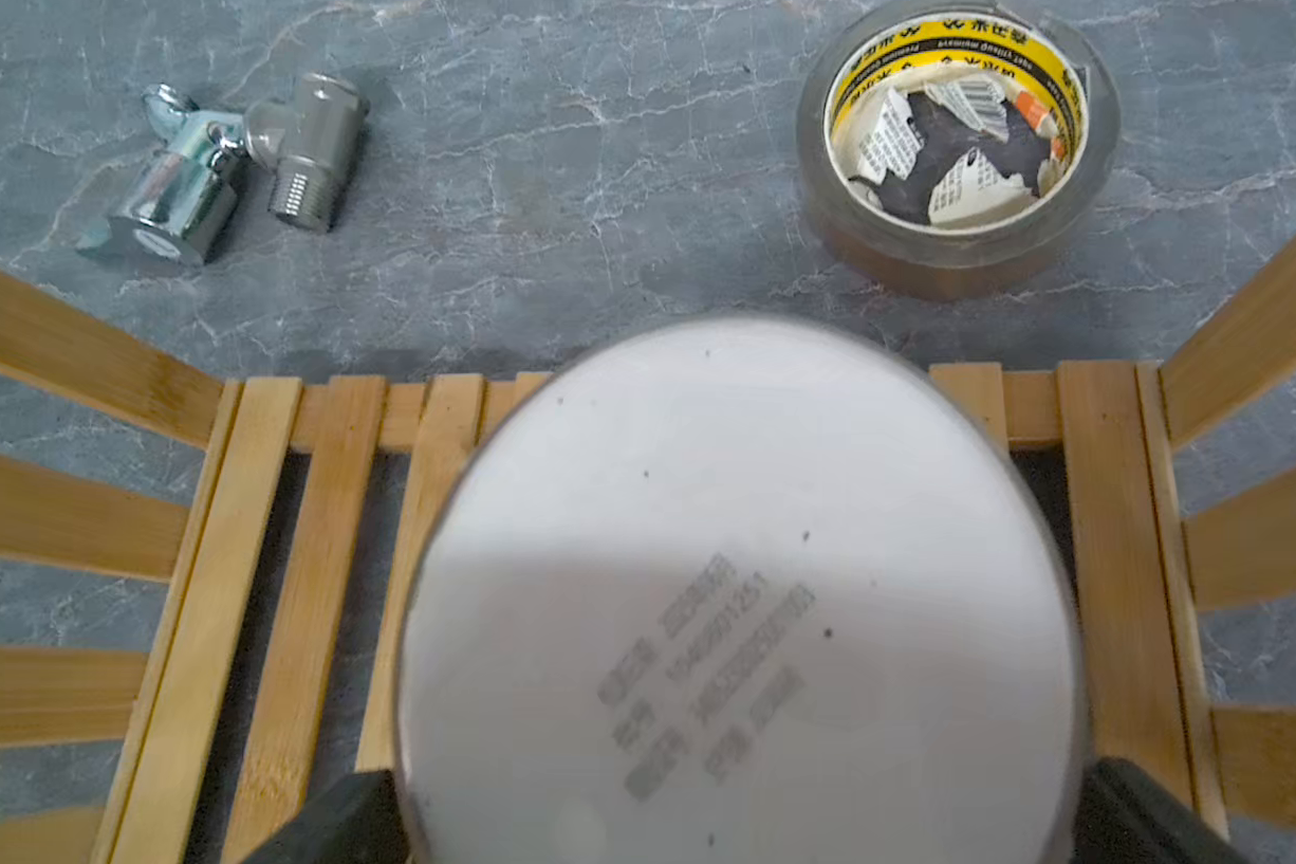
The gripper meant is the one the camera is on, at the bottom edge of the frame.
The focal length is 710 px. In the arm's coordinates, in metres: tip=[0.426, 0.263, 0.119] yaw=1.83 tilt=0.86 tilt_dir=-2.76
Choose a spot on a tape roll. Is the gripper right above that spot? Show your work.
Tape roll: pixel (952, 135)
Spot straight below the gripper: (739, 826)
Offset right in the image ≈ 0.058 m
Offset up in the image ≈ 0.183 m
Image right, in the arm's axes = (cos(yaw), sin(yaw)) = (cos(1.83), sin(1.83)) = (-0.256, 0.967)
Image up, in the arm's axes = (-sin(yaw), cos(yaw)) = (-0.967, -0.256)
Move = offset right × image right + offset up × image up = 0.058 × (-0.256, 0.967) + 0.183 × (-0.967, -0.256) = (-0.192, 0.009) m
Goal = tip + move = (0.426, 0.263) + (-0.192, 0.009) = (0.234, 0.272) m
Distance to move = √((-0.192)² + 0.009²) = 0.192 m
Lined up (within 0.02 m)? 0.192 ≥ 0.02, so no
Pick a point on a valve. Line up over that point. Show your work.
Valve: pixel (228, 170)
Spot straight below the gripper: (739, 826)
Offset right in the image ≈ -0.214 m
Offset up in the image ≈ 0.197 m
Image right, in the arm's axes = (cos(yaw), sin(yaw)) = (cos(1.83), sin(1.83)) = (-0.256, 0.967)
Image up, in the arm's axes = (-sin(yaw), cos(yaw)) = (-0.967, -0.256)
Move = offset right × image right + offset up × image up = -0.214 × (-0.256, 0.967) + 0.197 × (-0.967, -0.256) = (-0.136, -0.257) m
Goal = tip + move = (0.426, 0.263) + (-0.136, -0.257) = (0.290, 0.006) m
Distance to move = √((-0.136)² + (-0.257)²) = 0.291 m
Already lined up (within 0.02 m)? 0.291 ≥ 0.02, so no
